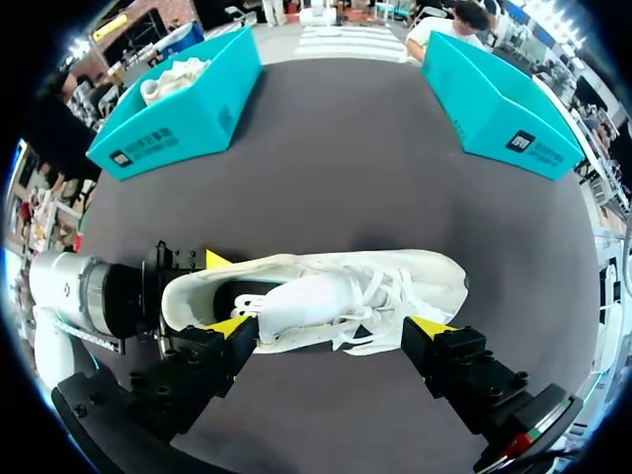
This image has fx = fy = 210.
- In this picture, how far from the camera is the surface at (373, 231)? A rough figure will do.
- 10 inches
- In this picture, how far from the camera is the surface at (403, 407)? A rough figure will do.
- 7 inches
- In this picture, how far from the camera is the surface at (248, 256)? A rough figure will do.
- 10 inches
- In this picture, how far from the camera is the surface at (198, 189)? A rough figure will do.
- 11 inches
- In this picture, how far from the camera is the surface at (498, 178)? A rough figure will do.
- 11 inches
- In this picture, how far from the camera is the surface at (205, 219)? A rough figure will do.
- 10 inches
